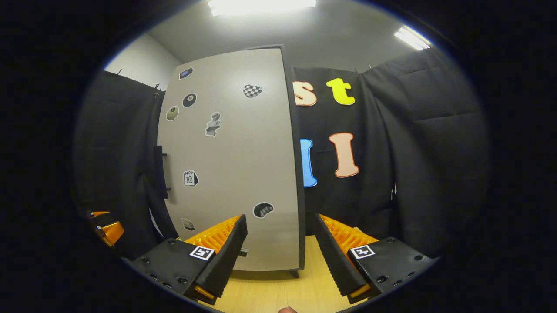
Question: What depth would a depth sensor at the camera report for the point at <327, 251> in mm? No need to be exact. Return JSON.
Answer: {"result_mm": 86}

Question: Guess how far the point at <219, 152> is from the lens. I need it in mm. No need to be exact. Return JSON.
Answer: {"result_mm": 293}

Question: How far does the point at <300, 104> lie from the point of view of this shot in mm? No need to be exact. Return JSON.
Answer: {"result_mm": 853}

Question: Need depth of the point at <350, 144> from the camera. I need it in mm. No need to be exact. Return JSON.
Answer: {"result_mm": 806}

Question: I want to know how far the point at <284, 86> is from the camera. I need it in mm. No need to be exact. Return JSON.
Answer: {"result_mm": 310}

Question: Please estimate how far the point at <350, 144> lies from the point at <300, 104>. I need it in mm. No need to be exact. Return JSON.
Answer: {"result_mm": 450}

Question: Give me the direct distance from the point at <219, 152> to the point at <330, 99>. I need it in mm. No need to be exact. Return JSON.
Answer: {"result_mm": 877}

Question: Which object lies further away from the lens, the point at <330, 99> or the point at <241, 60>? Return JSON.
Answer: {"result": "point at <330, 99>"}

